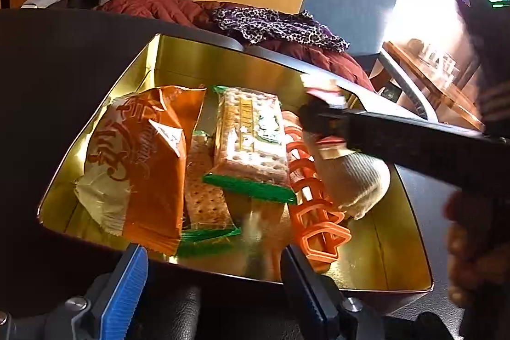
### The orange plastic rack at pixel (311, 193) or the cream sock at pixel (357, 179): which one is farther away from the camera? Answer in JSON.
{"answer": "orange plastic rack"}

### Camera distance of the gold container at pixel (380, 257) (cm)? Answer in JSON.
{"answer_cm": 22.4}

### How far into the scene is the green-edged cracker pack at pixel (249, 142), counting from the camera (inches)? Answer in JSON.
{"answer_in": 7.4}

